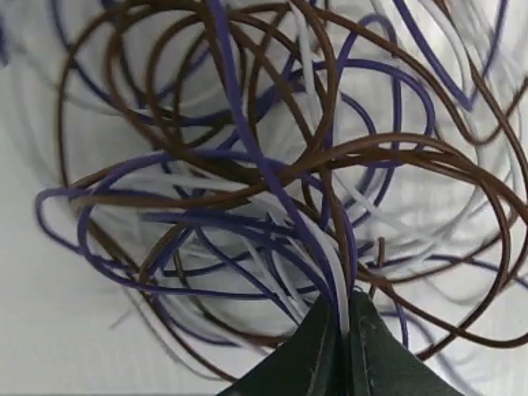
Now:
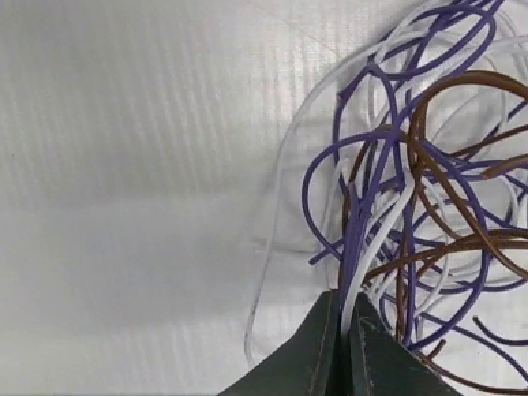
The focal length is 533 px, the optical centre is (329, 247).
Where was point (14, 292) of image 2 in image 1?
out of view
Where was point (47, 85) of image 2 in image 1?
out of view
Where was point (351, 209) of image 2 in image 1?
out of view
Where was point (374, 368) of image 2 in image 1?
on the gripper
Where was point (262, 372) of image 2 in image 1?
on the gripper
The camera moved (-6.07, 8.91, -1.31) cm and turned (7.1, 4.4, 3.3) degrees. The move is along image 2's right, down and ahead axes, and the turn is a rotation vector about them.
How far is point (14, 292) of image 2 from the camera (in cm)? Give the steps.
Match in image 1: out of view, so can't triangulate
Depth ≈ 16.3 cm
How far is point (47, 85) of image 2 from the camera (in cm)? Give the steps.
Match in image 1: out of view, so can't triangulate
Depth ≈ 14.9 cm
